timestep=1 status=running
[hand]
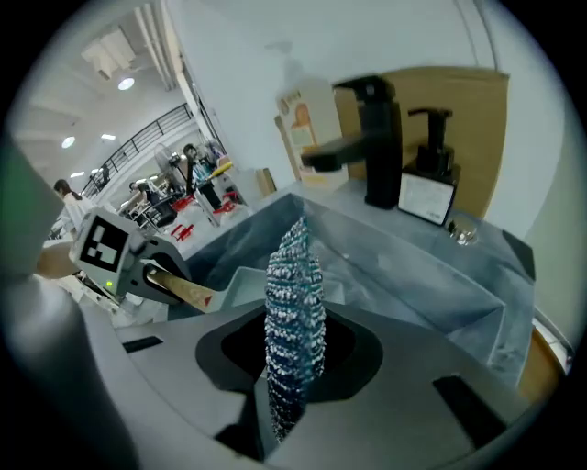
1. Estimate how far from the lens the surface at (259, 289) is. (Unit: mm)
242
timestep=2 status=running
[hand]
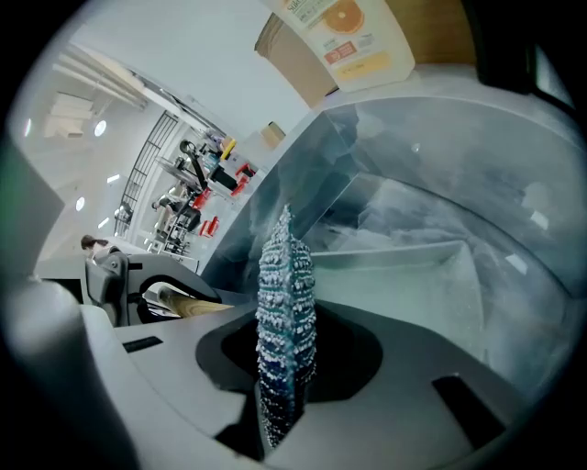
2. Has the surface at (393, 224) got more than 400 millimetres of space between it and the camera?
Nope
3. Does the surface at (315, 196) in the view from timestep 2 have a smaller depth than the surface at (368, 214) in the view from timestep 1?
Nope
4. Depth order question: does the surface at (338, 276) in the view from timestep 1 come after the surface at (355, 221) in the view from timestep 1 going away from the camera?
Yep
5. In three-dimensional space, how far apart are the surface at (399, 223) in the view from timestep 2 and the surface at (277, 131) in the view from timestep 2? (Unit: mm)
760
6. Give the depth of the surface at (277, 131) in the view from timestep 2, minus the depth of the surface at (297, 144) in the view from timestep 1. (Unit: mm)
410
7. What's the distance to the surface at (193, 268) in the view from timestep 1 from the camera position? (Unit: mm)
283
